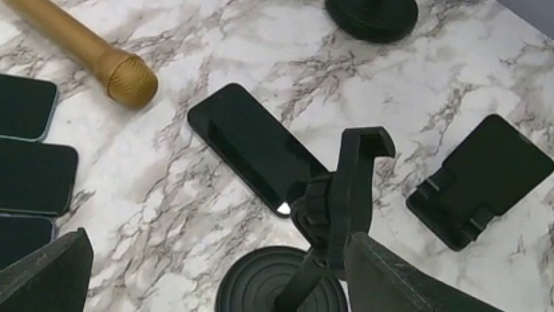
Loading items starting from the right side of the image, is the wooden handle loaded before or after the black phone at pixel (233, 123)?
after
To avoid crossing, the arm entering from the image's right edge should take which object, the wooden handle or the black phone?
the black phone
